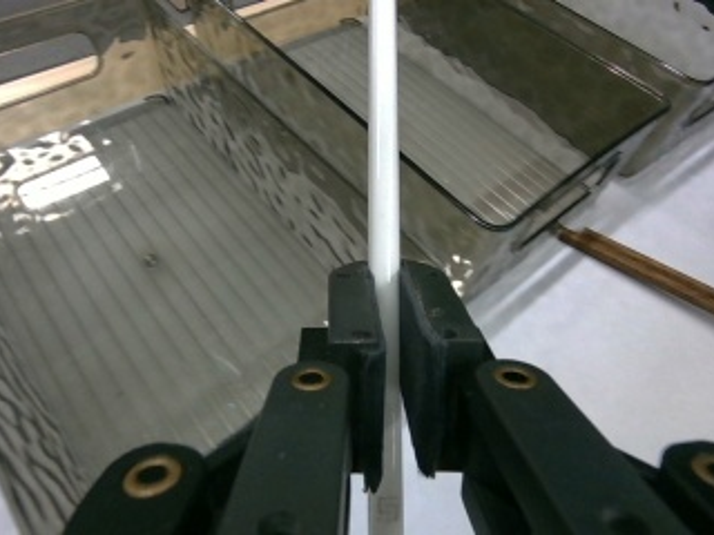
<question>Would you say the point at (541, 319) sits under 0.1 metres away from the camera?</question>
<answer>No</answer>
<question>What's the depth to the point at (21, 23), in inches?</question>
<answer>~10.1 inches</answer>
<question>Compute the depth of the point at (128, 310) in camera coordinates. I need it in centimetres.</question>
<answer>~24.4 centimetres</answer>
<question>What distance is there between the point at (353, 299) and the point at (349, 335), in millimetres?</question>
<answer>~10 millimetres</answer>
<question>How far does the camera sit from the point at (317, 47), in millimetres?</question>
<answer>~392 millimetres</answer>
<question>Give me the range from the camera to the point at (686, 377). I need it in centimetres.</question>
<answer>~25.8 centimetres</answer>
